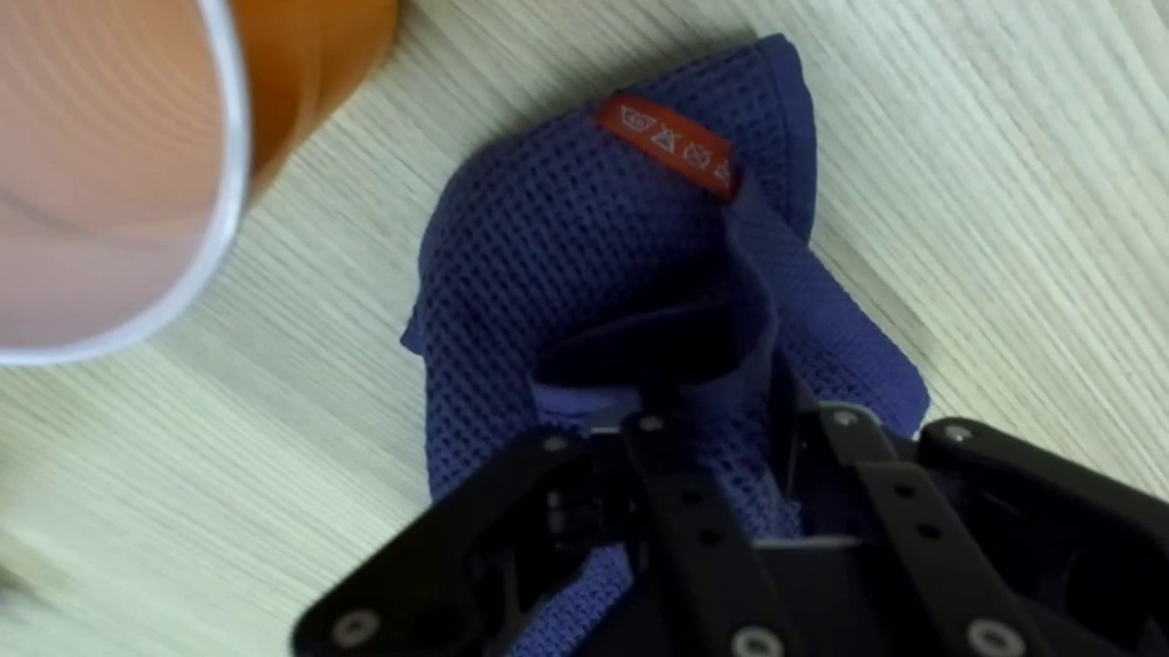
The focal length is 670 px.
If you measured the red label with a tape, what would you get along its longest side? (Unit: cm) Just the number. 3.7
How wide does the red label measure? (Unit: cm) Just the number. 1.2
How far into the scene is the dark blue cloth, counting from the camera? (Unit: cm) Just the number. 18.1
